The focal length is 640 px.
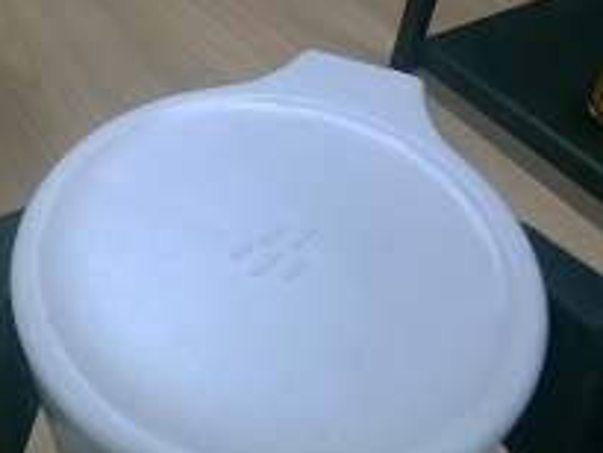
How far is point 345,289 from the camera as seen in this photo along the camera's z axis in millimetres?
69

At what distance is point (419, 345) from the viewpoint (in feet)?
0.22

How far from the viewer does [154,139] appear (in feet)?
0.27

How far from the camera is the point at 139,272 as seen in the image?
66 mm

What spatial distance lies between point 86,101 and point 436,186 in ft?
0.83

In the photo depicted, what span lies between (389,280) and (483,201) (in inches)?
0.67

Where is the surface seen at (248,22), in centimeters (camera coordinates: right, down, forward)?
(-3.0, -11.7, 36.2)

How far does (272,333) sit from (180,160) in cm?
2.6

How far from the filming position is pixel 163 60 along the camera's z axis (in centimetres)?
32.8

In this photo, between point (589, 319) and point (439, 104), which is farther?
point (439, 104)

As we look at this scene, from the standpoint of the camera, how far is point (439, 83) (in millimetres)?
338

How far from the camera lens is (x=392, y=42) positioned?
0.36 metres

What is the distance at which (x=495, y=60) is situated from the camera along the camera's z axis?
341mm

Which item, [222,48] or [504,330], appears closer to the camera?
[504,330]

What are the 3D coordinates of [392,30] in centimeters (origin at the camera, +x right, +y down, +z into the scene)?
(5.0, -11.1, 37.1)

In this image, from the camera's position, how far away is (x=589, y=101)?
318mm

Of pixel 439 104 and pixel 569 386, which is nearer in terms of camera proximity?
pixel 569 386

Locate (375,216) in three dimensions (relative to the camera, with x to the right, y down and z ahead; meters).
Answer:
(0.008, -0.001, 0.077)

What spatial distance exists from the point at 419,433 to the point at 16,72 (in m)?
0.31

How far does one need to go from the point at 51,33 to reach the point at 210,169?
0.991 ft
